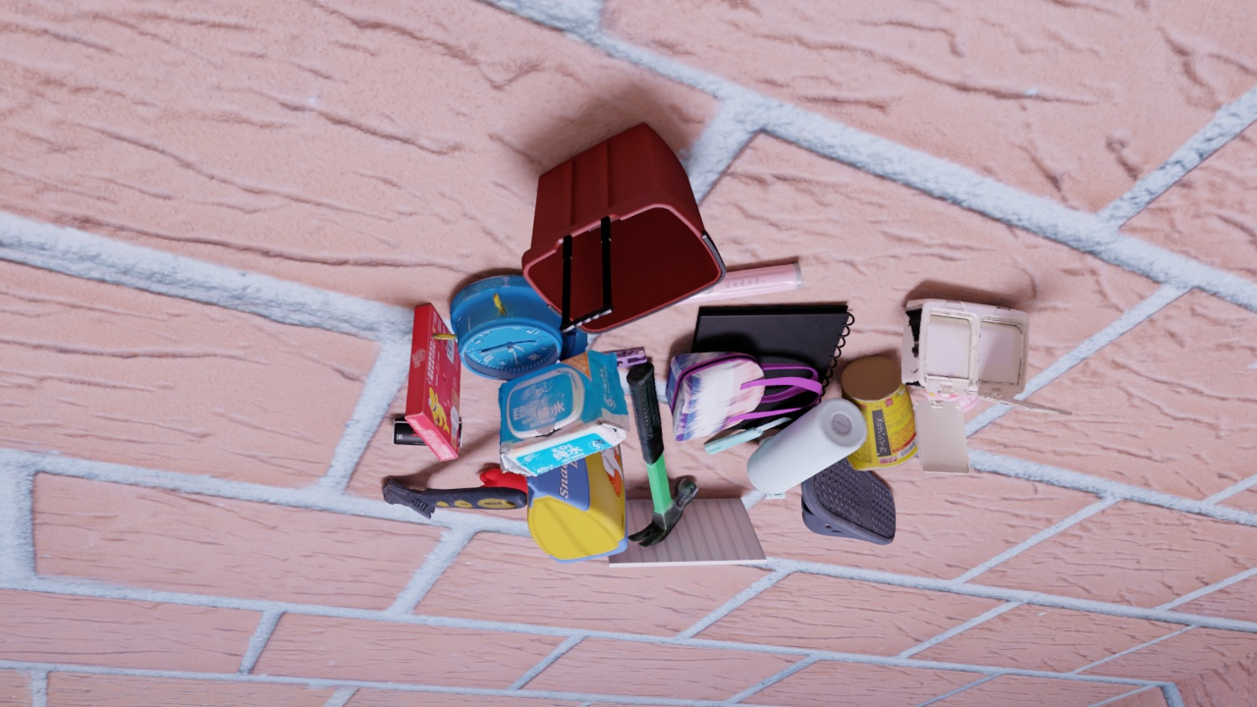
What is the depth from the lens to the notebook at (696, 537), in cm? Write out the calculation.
Edges: (608, 559), (765, 556)
Actual span across the view ≈ 21.6 cm
Span in pixels = √((765 − 608)² + (559 − 556)²) = 157 px
Focal length ≈ 900 px
Depth = focal length × actual span / span in pixels = 900 × 21.6 / 157 = 123.8 cm
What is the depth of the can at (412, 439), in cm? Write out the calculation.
Edges: (393, 428), (460, 433)
Actual span across the view ≈ 8.0 cm
Span in pixels = √((460 − 393)² + (433 − 428)²) = 67 px
Depth = focal length × actual span / span in pixels = 900 × 8.0 / 67 = 107.5 cm
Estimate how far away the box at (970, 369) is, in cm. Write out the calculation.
Edges: (967, 302), (967, 472)
Actual span across the view ≈ 17.5 cm
Span in pixels = 472 − 302 = 170 px
Depth = focal length × actual span / span in pixels = 900 × 17.5 / 170 = 92.6 cm
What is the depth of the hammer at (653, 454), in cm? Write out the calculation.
Edges: (649, 361), (650, 546)
Actual span across the view ≈ 23.0 cm
Span in pixels = √((650 − 649)² + (546 − 361)²) = 185 px
Depth = focal length × actual span / span in pixels = 900 × 23.0 / 185 = 111.9 cm
